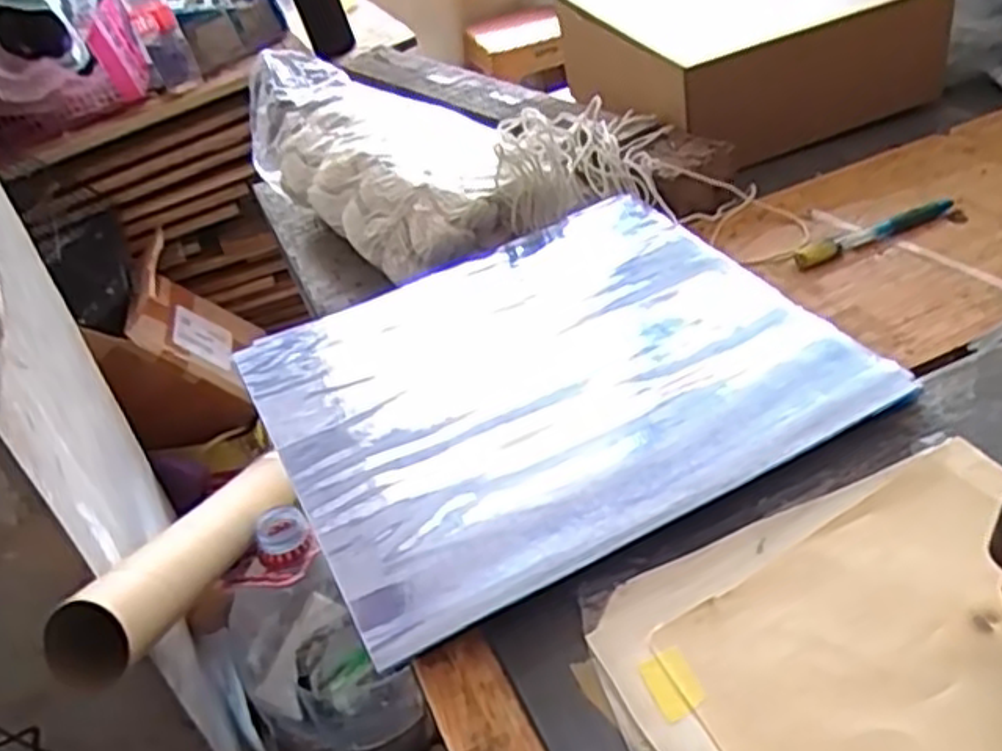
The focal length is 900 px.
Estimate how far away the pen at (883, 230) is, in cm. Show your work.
Opposite edges: (795, 261), (953, 200)
True size across the view ≈ 11.8 cm
Apparent size = √((953 − 795)² + (261 − 200)²) = 169 px
Depth = focal length × true size / apparent size = 900 × 11.8 / 169 = 62.8 cm
